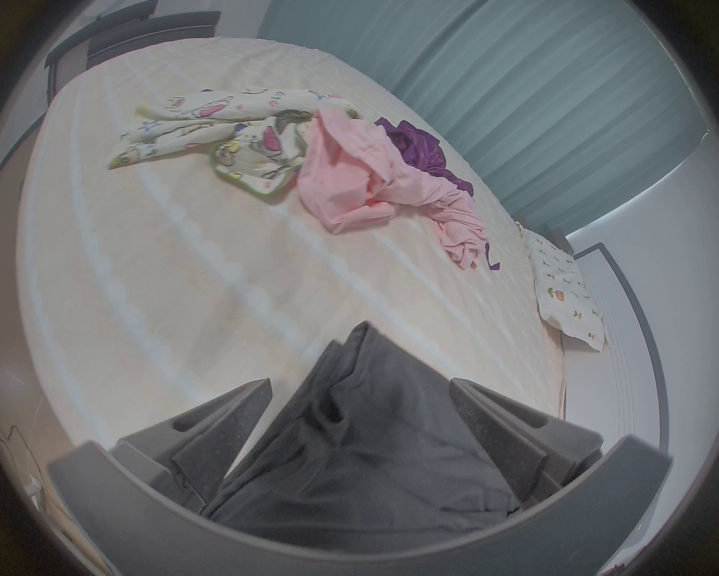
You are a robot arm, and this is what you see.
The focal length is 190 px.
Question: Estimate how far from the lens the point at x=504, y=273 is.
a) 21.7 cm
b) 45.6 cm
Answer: b

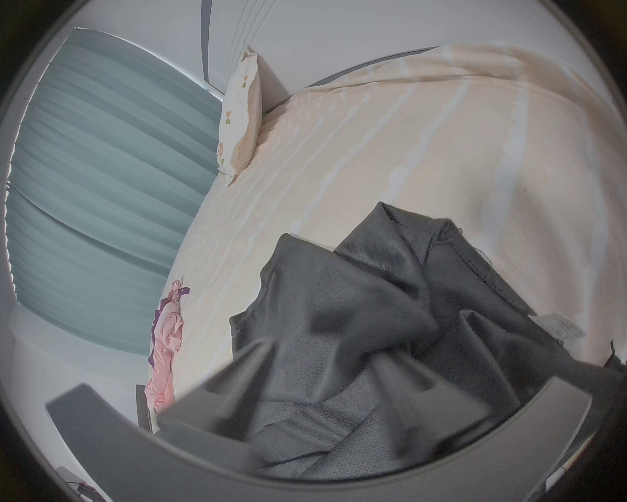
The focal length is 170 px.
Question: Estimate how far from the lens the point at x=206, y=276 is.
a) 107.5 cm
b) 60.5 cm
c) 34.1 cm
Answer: c

